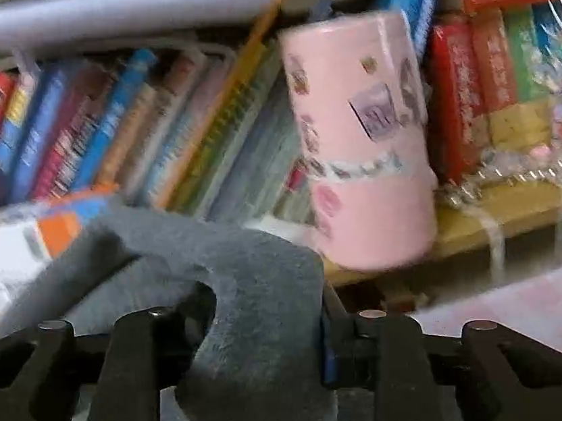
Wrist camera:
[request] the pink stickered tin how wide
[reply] 8.3 cm.
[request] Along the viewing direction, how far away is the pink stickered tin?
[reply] 30.6 cm.
